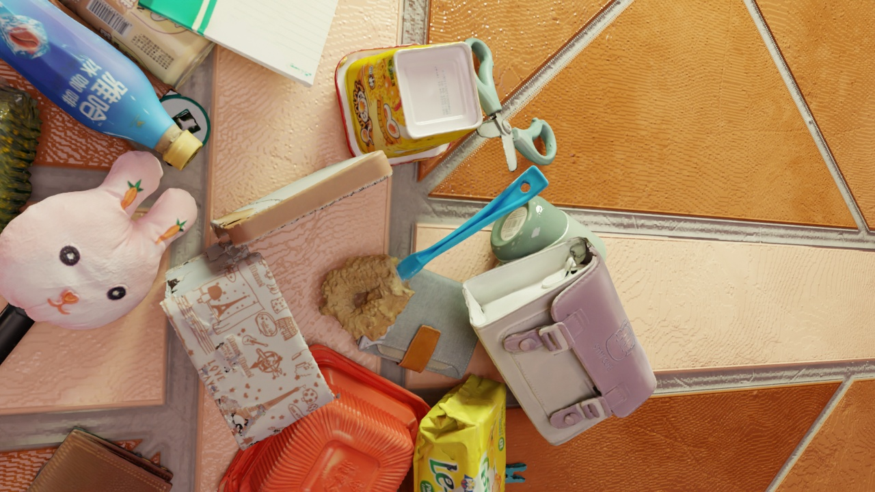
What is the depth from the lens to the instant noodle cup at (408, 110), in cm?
59.0
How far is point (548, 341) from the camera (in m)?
0.607
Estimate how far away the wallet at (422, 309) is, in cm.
66.2
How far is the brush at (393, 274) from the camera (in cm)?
60.9
